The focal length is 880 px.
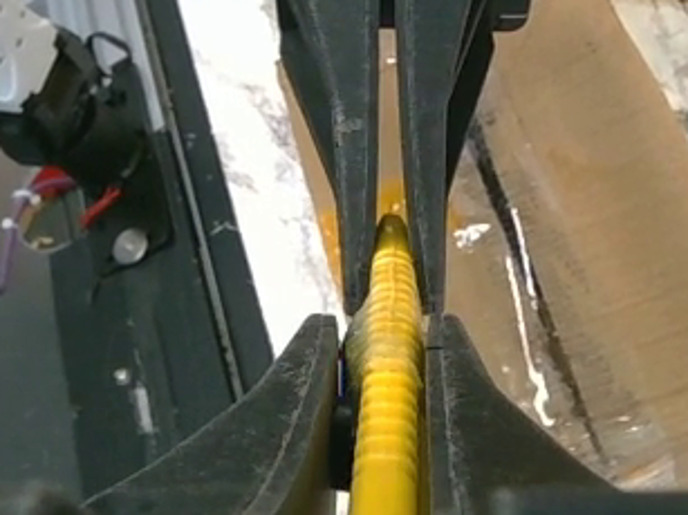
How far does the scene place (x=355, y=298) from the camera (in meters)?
0.17

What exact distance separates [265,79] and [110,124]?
0.12m

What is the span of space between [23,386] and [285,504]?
2.157 ft

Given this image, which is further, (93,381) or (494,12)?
(93,381)

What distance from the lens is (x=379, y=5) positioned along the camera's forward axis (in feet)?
0.53

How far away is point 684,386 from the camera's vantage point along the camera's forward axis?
0.975 ft

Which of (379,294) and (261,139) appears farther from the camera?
(261,139)

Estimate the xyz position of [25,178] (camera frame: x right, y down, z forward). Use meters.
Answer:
(-0.273, -0.069, 0.782)

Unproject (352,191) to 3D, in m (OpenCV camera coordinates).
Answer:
(0.002, -0.013, 0.167)

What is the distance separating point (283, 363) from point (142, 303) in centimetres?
56.3

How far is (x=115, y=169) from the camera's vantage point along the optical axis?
2.306ft

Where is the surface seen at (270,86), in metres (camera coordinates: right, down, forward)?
(-0.057, -0.135, 0.696)

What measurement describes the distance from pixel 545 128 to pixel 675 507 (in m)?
0.34

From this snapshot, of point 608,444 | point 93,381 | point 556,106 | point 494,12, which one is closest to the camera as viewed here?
point 494,12

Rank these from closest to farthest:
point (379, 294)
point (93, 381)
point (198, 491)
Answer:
point (198, 491)
point (379, 294)
point (93, 381)

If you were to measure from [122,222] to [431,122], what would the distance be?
0.57 meters

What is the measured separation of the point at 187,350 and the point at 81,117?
189mm

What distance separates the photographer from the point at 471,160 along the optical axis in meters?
0.37

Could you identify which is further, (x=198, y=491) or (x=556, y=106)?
(x=556, y=106)

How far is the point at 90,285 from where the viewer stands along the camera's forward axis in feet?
2.29

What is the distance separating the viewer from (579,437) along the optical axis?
30.5 cm

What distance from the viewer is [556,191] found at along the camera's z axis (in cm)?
34.7

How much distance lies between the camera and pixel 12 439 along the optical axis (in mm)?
673
